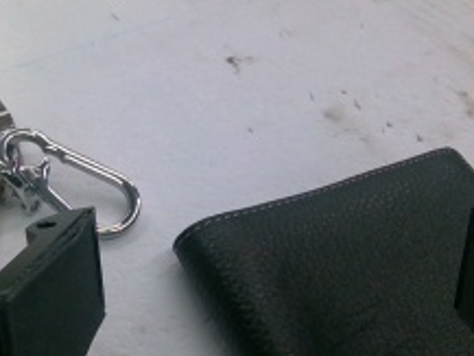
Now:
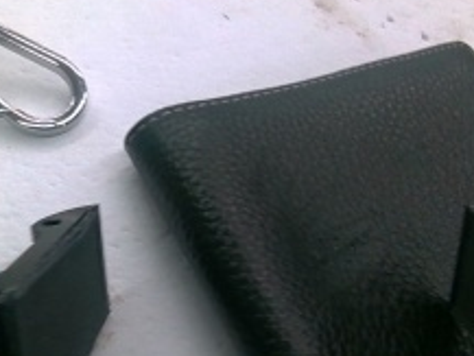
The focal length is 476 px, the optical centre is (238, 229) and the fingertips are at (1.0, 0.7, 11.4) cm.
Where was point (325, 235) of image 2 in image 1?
[339, 322]
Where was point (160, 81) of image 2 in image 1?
[198, 189]
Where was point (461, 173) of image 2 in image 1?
[453, 264]
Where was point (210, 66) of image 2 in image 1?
[239, 174]
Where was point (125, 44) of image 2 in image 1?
[168, 158]
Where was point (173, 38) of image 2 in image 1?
[207, 150]
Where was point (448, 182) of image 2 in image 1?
[442, 272]
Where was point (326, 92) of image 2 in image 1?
[336, 198]
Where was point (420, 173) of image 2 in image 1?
[417, 265]
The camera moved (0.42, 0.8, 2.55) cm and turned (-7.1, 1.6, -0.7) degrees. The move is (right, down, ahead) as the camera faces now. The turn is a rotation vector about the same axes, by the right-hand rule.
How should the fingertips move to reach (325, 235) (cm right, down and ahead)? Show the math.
In image 1: (339, 322)
Lens distortion: small
Without the rotation = (339, 322) rotated by (7.1, -1.6, 0.7) degrees = (323, 263)
Parallax in y = 263 - 235 = 28 px
Pixels from centre = 263 - 229 = 34 px
Depth = (focal length * move down - pixels from centre * move ahead) / parallax = (476 * 0.8 - 34 * 2.55) / 28 = (380.8 - 86.7) / 28 = 294.1 / 28 = 10.5 cm
Right of the camera = (x - centre x) * depth / focal length = (325 - 238) * 10.5 / 476 = 1.9 cm
Down from the camera = (y - centre y) * depth / focal length = (235 - 229) * 10.5 / 476 = 0.1 cm
Offset = (right, down, depth) - fingertips = (1.9, 0.1, 10.5) - (1.0, 0.7, 11.4) = (0.9, -0.6, -0.9) cm
Between the fingers? yes
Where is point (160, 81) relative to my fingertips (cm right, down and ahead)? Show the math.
In image 1: (198, 189)
Lens distortion: small
Without the rotation = (198, 189) rotated by (7.1, -1.6, 0.7) degrees = (185, 128)
Parallax in y = 128 - 81 = 47 px
Pixels from centre = 128 - 229 = -101 px
Depth = (focal length * move down - pixels from centre * move ahead) / parallax = (476 * 0.8 - (-101) * 2.55) / 47 = (380.8 - (-257.55)) / 47 = 638.35 / 47 = 13.6 cm
Right of the camera = (x - centre x) * depth / focal length = (160 - 238) * 13.6 / 476 = -2.2 cm
Down from the camera = (y - centre y) * depth / focal length = (81 - 229) * 13.6 / 476 = -4.2 cm
Offset = (right, down, depth) - fingertips = (-2.2, -4.2, 13.6) - (1.0, 0.7, 11.4) = (-3.2, -4.9, 2.2) cm
Between the fingers? no
